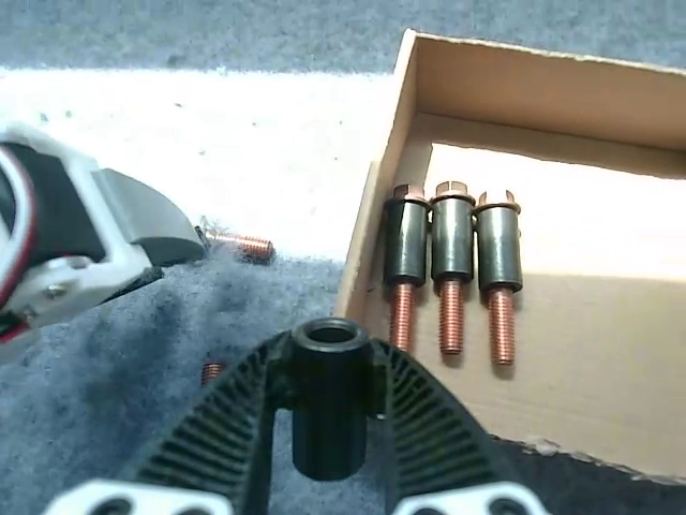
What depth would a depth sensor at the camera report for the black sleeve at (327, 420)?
11.4 cm
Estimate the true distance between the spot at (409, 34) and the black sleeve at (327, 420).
16.1 cm
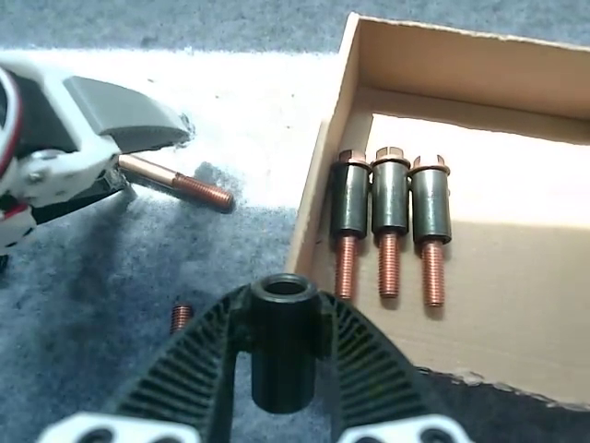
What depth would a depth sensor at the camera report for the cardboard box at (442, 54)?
21.1 cm
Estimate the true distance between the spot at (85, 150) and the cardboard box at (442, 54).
17.0 cm
